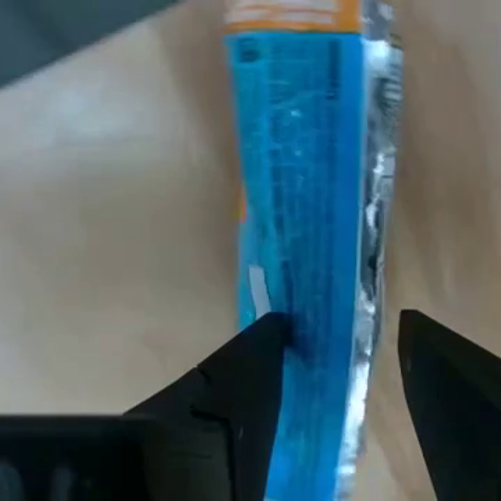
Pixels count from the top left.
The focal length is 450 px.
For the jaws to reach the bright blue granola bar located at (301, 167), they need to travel 1 cm left, 4 cm up and 0 cm forward.
